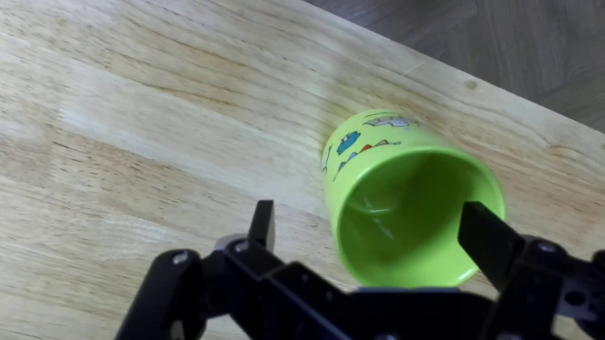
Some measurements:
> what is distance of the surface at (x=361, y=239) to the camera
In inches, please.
Looks like 8.8 in.
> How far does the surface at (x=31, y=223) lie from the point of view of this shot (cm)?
I'd say 27.0 cm.
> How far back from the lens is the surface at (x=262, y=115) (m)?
Close to 0.245 m.
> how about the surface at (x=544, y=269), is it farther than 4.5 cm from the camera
yes
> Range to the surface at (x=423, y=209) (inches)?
About 9.5 in.
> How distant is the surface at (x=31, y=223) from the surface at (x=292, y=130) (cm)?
That's roughly 21.6 cm.
